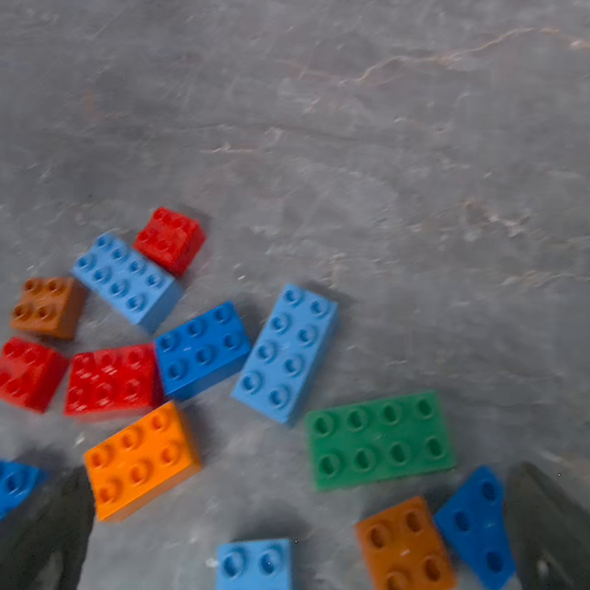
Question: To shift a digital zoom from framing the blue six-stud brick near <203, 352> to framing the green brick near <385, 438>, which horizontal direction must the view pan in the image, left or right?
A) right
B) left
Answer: A

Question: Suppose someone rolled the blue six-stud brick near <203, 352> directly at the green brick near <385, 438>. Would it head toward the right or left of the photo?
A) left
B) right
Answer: B

